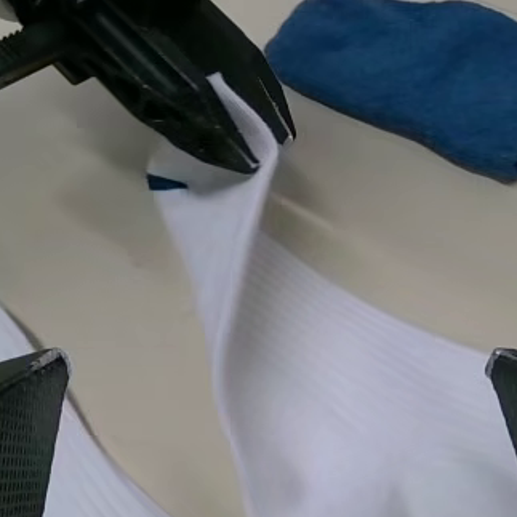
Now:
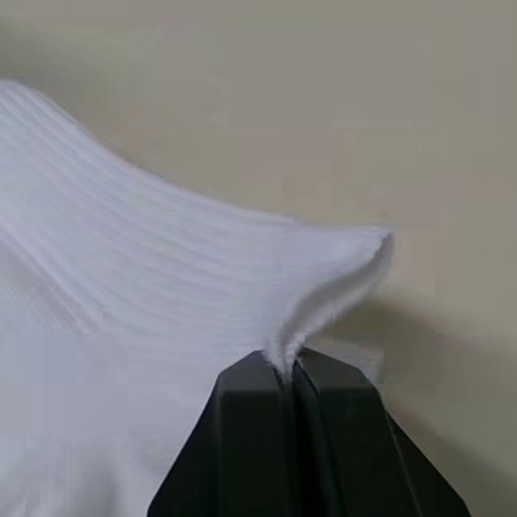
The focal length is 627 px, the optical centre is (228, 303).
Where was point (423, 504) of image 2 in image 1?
on the gripper
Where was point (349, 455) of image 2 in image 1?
on the gripper
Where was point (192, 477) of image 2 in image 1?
on the gripper
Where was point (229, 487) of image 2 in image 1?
on the gripper
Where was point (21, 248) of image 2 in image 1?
out of view
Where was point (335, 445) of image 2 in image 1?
on the gripper
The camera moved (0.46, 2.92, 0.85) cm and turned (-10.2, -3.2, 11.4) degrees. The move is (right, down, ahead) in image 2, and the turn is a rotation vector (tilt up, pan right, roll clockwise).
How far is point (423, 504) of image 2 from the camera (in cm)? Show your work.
Match in image 1: it moves with the camera, so can't triangulate
Depth by eye ≈ 6.3 cm
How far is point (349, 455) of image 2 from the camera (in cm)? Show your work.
Match in image 1: it moves with the camera, so can't triangulate
Depth by eye ≈ 6.5 cm
